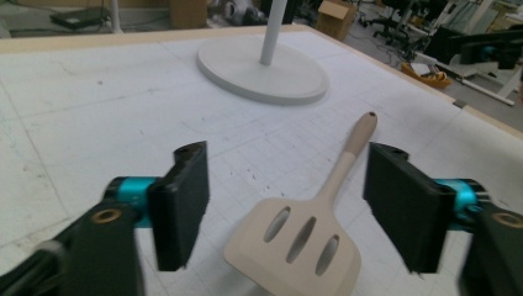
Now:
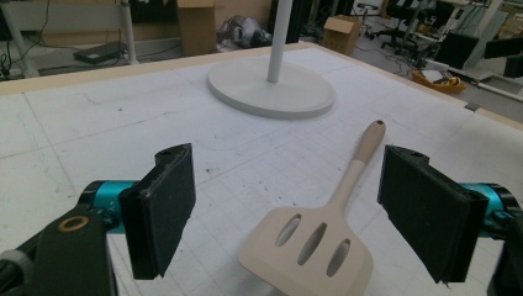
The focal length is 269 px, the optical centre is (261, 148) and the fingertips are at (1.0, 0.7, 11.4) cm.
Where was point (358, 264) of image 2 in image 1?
[346, 262]
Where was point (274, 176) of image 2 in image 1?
[263, 165]
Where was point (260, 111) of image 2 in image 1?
[251, 94]
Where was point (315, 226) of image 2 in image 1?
[304, 220]
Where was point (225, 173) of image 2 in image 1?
[211, 158]
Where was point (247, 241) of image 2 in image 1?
[233, 233]
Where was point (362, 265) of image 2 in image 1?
[350, 263]
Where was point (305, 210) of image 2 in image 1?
[294, 202]
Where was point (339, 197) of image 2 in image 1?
[328, 189]
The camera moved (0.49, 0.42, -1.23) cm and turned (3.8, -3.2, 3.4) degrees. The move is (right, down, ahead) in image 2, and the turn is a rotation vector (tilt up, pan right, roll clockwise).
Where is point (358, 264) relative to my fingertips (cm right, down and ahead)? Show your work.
In image 1: (346, 262)
Lens distortion: small
Without the rotation = (346, 262) rotated by (-3.8, 3.2, -3.4) degrees = (373, 280)
Parallax in y = 280 - 264 = 16 px
Pixels from centre = 280 - 148 = 132 px
Depth = (focal length · move down - pixels from centre · move ahead) / parallax = (269 · 0.42 - 132 · (-1.23)) / 16 = (112.98 - (-162.36)) / 16 = 275.34 / 16 = 17.2 cm
Right of the camera = (x - centre x) · depth / focal length = (358 - 261) · 17.2 / 269 = 6.2 cm
Down from the camera = (y - centre y) · depth / focal length = (264 - 148) · 17.2 / 269 = 7.4 cm
From the fingertips = (right, down, depth) - fingertips = (6.2, 7.4, 17.2) - (1.0, 0.7, 11.4) = (5.2, 6.7, 5.8) cm
Between the fingers? no
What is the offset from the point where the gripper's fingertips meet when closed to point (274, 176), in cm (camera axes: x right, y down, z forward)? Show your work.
In image 1: (263, 165)
Lens distortion: small
Without the rotation = (263, 165) rotated by (-3.8, 3.2, -3.4) degrees = (280, 182)
Parallax in x = 280 - 274 = 6 px, too small to triangulate
Estimated depth ≈ 27.1 cm
Right of the camera = (x - centre x) · depth / focal length = (274 - 261) · 27.1 / 269 = 1.3 cm
Down from the camera = (y - centre y) · depth / focal length = (176 - 148) · 27.1 / 269 = 2.8 cm
From the fingertips = (right, down, depth) - fingertips = (1.3, 2.8, 27.1) - (1.0, 0.7, 11.4) = (0.3, 2.1, 15.7) cm
Between the fingers? no
